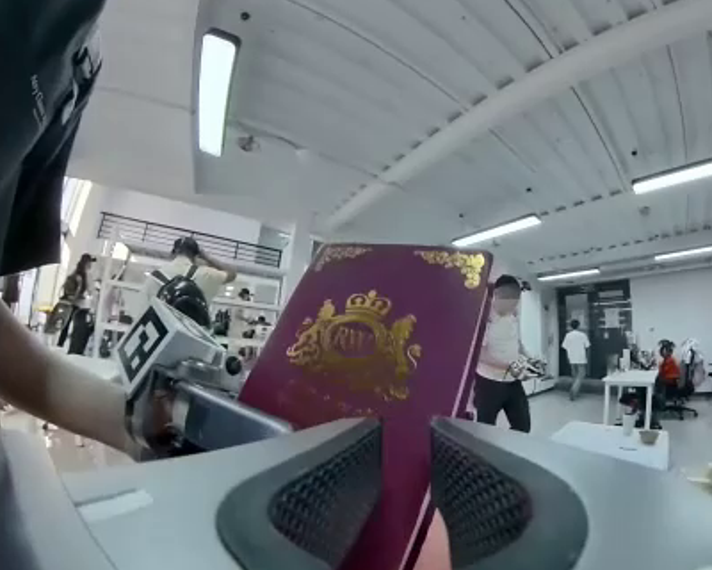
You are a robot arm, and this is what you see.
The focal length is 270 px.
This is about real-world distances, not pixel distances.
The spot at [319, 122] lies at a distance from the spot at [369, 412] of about 2.51 m.
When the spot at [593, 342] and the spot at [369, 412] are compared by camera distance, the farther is the spot at [593, 342].
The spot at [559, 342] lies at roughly 4.27 m from the camera.
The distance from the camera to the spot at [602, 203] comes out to 2.32 m.
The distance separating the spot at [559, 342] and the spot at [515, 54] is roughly 5.05 m.
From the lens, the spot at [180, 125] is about 2.01 m away.
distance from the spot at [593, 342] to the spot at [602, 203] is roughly 3.23 m
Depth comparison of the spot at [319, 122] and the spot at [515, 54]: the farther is the spot at [319, 122].
